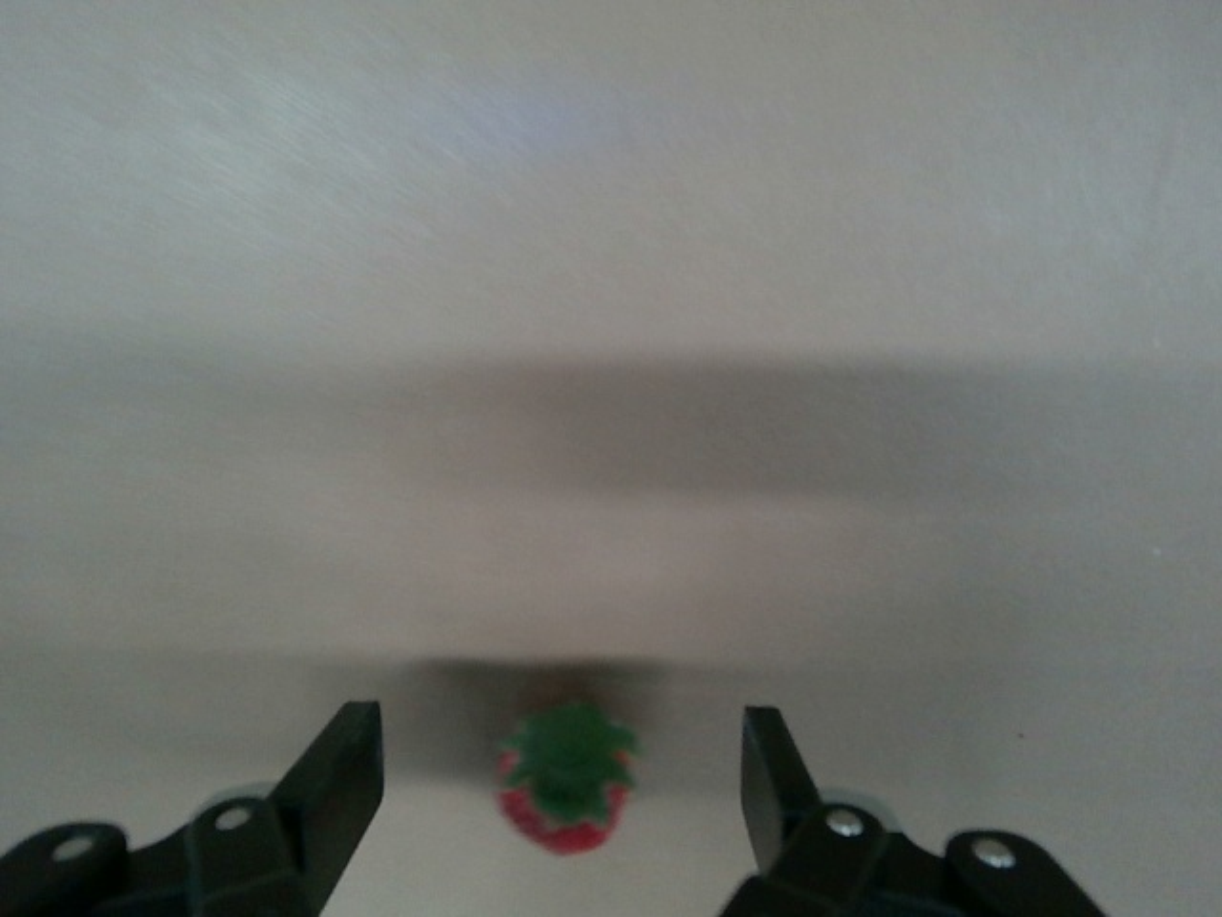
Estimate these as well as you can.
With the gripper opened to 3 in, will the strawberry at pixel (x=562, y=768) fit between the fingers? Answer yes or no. yes
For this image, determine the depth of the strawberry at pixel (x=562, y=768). 16.5 cm
